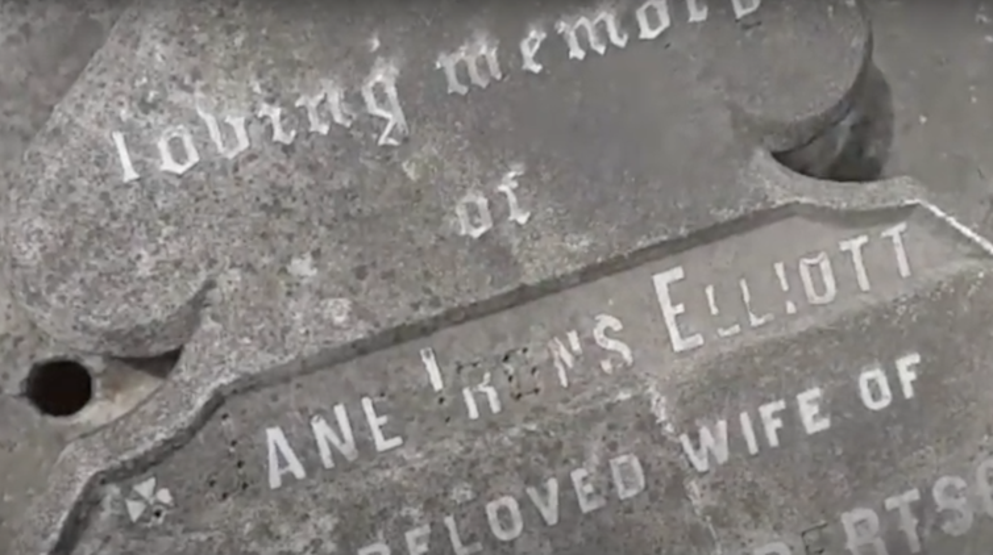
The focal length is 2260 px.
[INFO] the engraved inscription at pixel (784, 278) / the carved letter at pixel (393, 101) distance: 0.27m
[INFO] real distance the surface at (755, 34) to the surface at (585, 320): 0.21m
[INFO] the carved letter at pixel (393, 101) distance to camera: 1.42m
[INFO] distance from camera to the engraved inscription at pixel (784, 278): 1.43m
